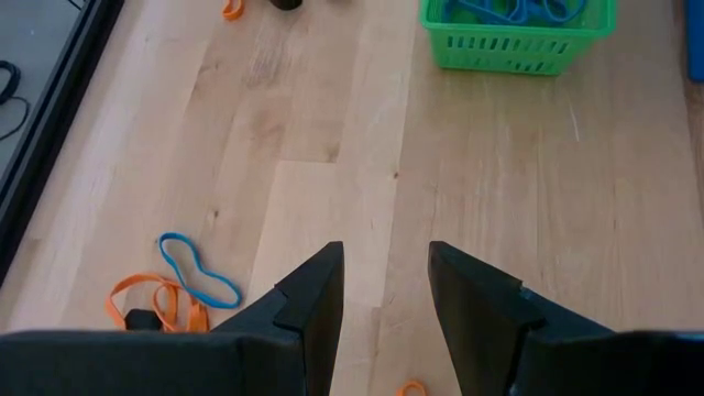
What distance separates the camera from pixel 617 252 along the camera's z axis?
0.716ft

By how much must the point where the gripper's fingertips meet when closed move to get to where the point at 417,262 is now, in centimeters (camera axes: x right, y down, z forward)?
(3.1, 2.1, 12.7)

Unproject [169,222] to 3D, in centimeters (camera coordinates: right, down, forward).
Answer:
(-14.3, 1.6, 27.6)

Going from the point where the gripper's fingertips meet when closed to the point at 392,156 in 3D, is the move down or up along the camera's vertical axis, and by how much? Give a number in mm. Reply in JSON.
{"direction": "up", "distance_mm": 52}

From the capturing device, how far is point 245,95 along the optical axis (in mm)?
301

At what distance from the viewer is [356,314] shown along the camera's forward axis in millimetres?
233

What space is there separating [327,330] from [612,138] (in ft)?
0.834

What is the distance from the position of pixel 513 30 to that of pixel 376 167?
12.2 centimetres

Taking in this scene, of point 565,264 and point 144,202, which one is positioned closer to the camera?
point 565,264

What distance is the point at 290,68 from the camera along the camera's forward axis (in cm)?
30.2

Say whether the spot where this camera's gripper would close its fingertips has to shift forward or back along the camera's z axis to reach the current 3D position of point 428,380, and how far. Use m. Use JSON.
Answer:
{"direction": "forward", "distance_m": 0.104}

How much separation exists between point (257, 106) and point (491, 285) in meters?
0.264

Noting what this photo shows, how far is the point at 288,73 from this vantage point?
0.301 metres

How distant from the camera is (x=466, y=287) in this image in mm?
79

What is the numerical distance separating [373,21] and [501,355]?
0.985ft

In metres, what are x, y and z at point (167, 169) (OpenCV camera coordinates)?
(-0.153, -0.026, 0.291)

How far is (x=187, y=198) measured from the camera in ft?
0.918

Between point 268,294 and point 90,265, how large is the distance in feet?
0.918

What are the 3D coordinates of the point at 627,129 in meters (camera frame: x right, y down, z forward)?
(0.186, -0.049, 0.241)

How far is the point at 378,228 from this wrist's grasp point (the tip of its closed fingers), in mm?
138

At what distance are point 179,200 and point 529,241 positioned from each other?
0.257m

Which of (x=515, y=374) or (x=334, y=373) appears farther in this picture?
(x=334, y=373)

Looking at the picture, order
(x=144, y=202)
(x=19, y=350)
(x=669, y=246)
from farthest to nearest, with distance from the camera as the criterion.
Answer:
(x=144, y=202), (x=669, y=246), (x=19, y=350)

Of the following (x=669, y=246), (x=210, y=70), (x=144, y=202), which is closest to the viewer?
(x=669, y=246)

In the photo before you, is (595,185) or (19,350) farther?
(595,185)

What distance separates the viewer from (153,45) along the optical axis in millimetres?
337

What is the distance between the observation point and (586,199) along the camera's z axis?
23.1cm
